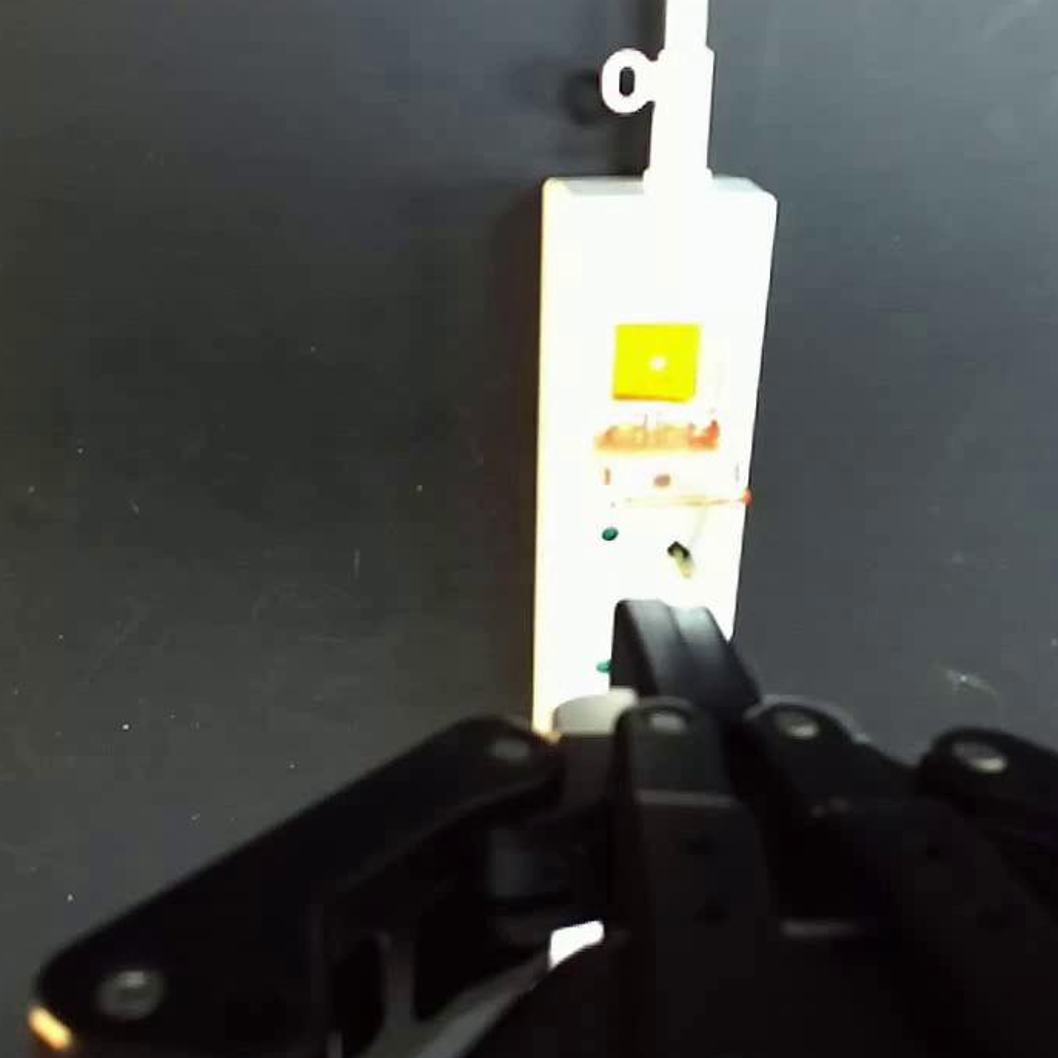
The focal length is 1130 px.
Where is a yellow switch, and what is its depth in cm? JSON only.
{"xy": [658, 362], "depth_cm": 28.7}
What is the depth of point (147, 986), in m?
0.09
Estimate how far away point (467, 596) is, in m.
0.34
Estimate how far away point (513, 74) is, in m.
0.28
